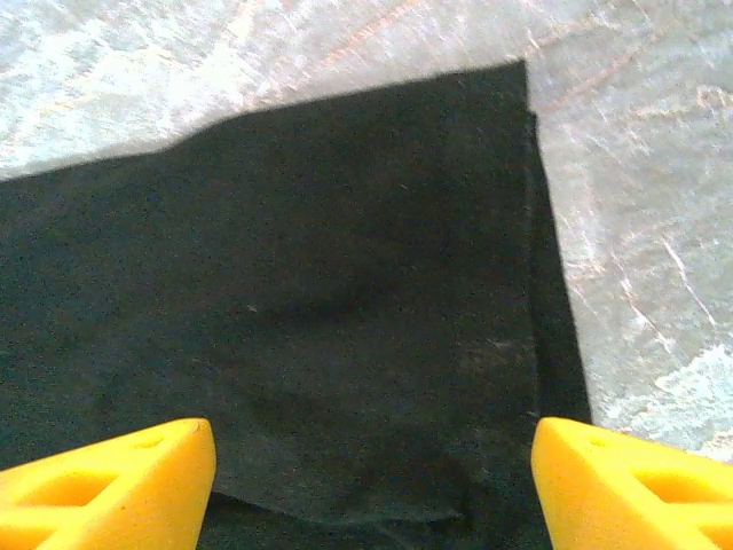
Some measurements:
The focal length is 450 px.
Query: depth from camera for the point at 505,38
I need it in centimeters. Just the number.
Result: 12.9
Query: Of the two, the point at 470,149 and the point at 26,497, which one is farther back?
Result: point at 470,149
Query: Tell me which of the point at 274,198 and the point at 576,482 sits nearer to the lens.
Result: point at 576,482
Query: From this vantage point, how far off is the point at 714,57? I need it in centimeters. Just the number.
Result: 12.1
